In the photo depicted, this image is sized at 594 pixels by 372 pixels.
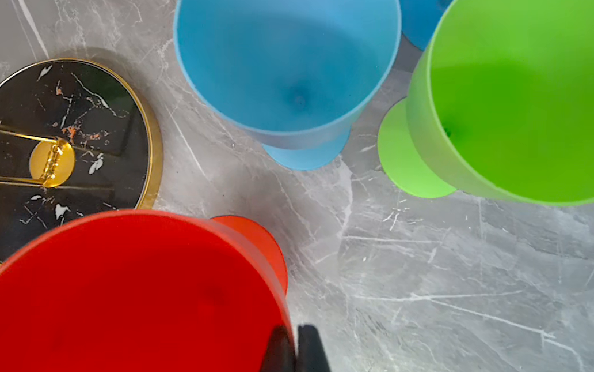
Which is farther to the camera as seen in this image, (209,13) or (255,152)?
(255,152)

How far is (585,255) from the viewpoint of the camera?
289 mm

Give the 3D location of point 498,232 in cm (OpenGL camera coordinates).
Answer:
(14.7, -2.9, -29.2)

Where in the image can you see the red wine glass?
[102, 346]

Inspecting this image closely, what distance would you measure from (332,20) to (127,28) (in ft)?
0.692

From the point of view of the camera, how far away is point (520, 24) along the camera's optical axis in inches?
6.62

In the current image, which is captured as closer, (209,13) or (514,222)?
(209,13)

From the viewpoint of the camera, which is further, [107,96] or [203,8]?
[107,96]

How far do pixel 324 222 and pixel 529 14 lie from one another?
7.33 inches

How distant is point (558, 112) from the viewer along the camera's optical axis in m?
0.183

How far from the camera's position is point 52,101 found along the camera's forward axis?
0.295m

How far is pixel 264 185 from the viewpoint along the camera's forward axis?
0.303 metres

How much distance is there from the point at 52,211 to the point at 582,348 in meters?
0.387

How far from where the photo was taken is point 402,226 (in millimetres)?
296

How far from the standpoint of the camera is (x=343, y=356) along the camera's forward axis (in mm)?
296

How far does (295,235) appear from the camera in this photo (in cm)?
30.0

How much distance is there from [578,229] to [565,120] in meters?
0.147

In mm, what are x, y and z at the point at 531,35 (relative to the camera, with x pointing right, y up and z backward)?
(109, 66, -173)
